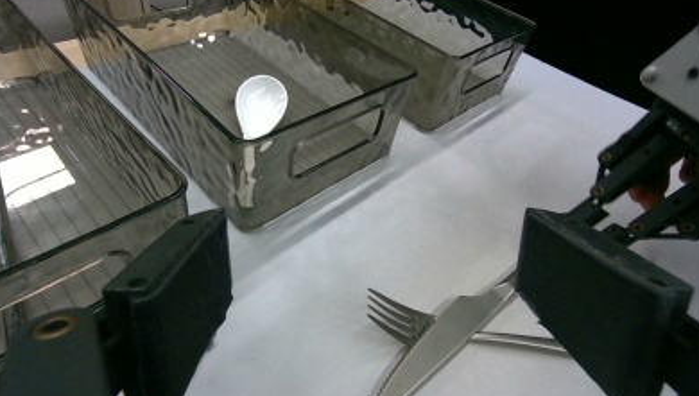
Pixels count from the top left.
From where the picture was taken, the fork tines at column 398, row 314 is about 0.228 m away.
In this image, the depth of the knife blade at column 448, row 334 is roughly 0.225 m.
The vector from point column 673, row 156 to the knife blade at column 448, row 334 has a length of 0.169 m.
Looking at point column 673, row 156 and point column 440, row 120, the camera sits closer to point column 673, row 156.
